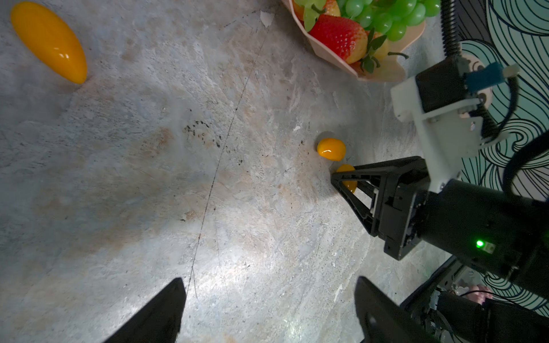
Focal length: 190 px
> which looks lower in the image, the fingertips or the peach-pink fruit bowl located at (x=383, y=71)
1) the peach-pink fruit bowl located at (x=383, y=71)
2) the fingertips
2
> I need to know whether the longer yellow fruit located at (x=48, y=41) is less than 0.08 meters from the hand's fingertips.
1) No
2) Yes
1
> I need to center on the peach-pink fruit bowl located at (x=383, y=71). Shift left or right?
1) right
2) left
1
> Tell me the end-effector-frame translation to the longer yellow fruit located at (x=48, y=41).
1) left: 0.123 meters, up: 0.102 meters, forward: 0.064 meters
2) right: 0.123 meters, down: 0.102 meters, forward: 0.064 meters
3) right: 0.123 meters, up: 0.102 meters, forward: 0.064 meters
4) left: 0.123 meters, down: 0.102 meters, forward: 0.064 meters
1
